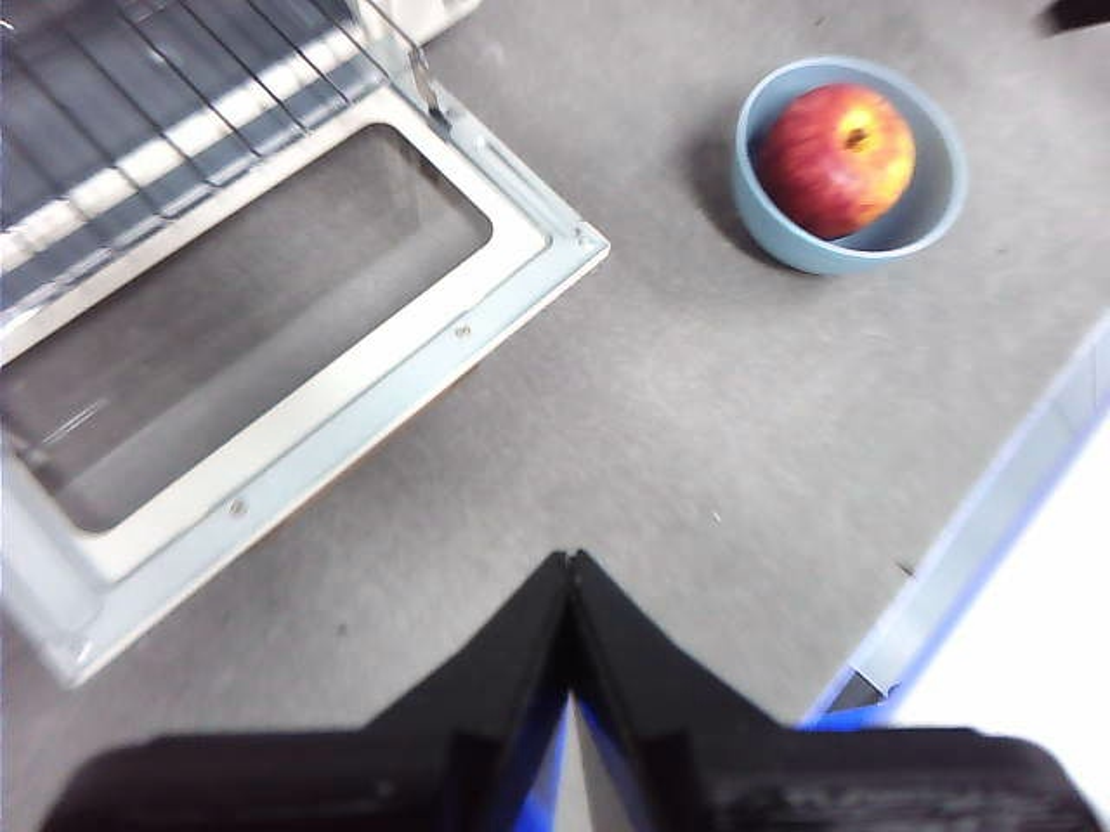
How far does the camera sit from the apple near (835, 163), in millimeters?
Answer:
Its depth is about 388 millimeters.
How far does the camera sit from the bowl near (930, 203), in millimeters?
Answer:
Its depth is about 411 millimeters.
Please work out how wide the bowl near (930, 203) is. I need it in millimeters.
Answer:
The bowl near (930, 203): about 122 millimeters.
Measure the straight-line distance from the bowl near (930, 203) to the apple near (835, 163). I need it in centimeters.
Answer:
About 6.3 centimeters.
